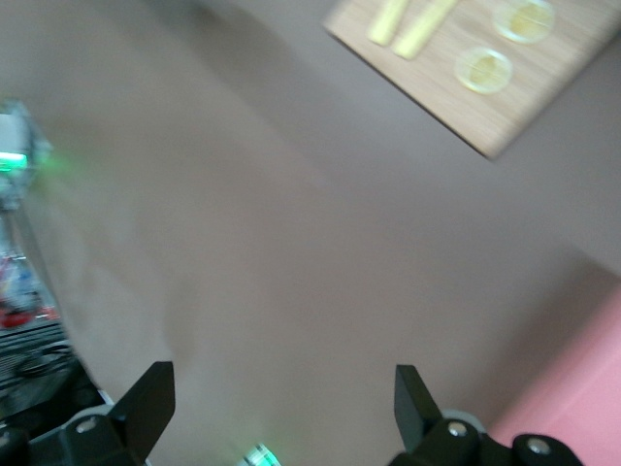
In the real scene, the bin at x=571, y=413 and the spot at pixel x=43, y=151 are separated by 115.8 centimetres, point to point.
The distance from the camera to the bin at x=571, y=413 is 49.4 centimetres.
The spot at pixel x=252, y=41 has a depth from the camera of 67.5 centimetres.
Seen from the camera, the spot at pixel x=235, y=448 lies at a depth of 70.2 centimetres.
